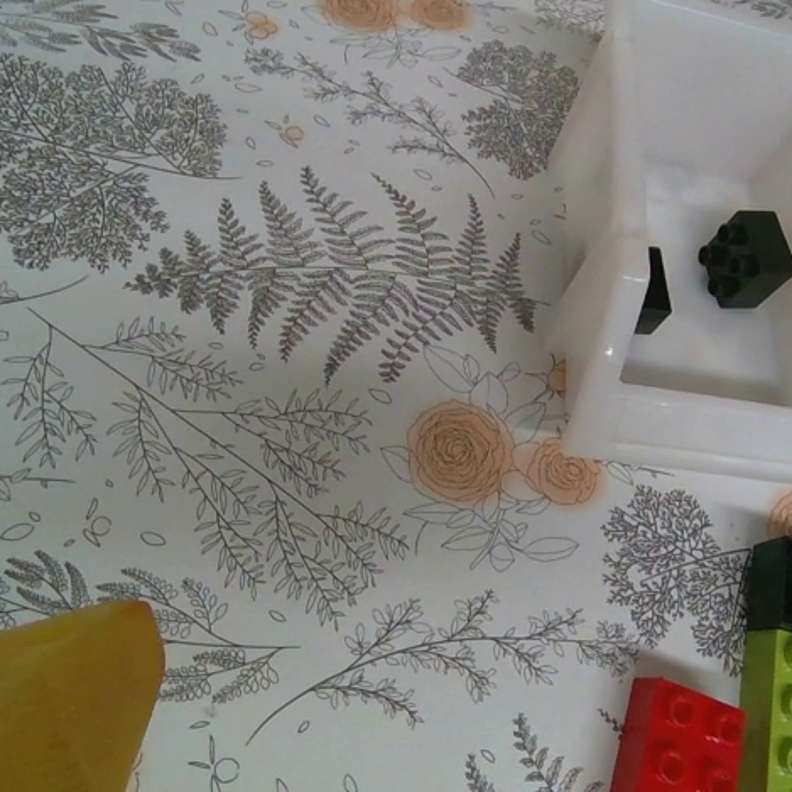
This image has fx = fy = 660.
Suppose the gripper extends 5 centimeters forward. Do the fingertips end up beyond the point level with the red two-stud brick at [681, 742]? No.
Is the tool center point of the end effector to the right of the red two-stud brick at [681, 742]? No.
